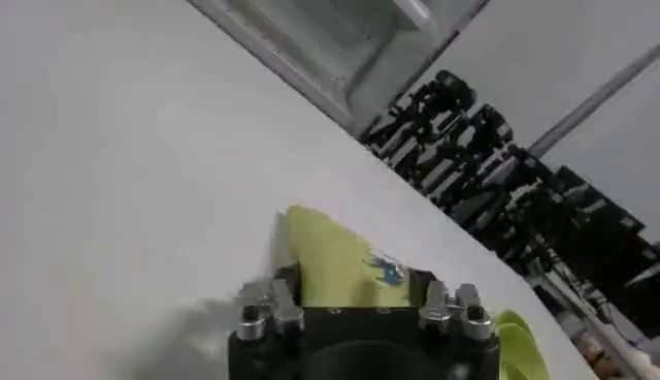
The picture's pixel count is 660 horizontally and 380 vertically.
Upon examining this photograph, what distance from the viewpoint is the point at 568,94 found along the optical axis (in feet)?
5.777

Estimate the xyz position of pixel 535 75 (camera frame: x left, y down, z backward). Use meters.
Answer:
(-1.026, -0.593, -1.694)

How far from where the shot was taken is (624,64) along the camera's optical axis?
1.689 m

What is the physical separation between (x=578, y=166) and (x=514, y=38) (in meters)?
0.928

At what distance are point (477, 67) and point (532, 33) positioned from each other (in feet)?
0.900

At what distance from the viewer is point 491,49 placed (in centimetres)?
159.3

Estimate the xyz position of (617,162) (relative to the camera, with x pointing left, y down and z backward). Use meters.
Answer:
(-1.701, -0.188, -2.006)

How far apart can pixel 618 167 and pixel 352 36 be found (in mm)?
1855

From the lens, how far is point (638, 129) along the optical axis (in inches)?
74.69

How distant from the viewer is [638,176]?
2044mm

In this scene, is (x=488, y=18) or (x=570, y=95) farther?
(x=570, y=95)

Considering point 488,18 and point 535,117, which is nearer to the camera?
point 488,18

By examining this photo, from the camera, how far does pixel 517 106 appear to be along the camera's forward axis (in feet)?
5.802

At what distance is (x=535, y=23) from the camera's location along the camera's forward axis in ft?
5.058

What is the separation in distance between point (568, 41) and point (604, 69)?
282 millimetres

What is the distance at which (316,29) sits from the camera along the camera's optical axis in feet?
4.008
